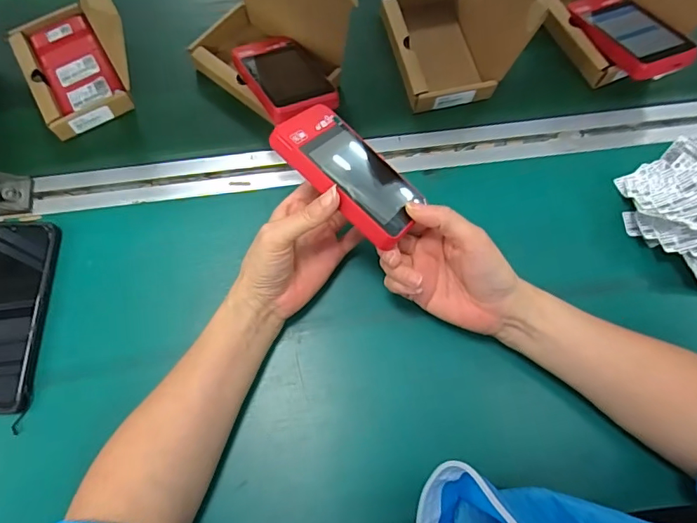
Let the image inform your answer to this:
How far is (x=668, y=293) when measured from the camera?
1.448ft

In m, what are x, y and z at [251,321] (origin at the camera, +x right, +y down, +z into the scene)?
(-0.075, 0.046, 0.366)

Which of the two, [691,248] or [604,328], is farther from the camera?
[691,248]

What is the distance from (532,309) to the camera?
14.32 inches

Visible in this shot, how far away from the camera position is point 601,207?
45.3cm

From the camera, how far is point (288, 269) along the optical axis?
0.365 meters

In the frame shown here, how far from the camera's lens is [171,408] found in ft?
1.092

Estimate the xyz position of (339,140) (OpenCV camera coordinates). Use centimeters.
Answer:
(-0.8, -9.2, 36.6)

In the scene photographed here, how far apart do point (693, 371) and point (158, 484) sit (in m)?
0.361

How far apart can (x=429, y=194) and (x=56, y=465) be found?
0.395 m

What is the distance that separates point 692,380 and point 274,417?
294mm

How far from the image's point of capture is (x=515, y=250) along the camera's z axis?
43.3cm

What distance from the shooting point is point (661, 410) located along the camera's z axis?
0.343 meters

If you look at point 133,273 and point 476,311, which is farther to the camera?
point 133,273

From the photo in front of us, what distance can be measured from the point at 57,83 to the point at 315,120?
294mm

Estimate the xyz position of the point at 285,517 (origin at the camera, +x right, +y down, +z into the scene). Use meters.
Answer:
(-0.048, 0.191, 0.358)

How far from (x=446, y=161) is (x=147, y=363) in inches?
13.17

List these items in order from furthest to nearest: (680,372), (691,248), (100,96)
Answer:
(100,96) → (691,248) → (680,372)

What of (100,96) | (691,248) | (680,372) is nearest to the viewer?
(680,372)

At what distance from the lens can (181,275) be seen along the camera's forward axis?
0.441 metres

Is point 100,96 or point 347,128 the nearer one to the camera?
point 347,128

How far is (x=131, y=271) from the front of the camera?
0.430 m

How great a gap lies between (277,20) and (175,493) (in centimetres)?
43.3
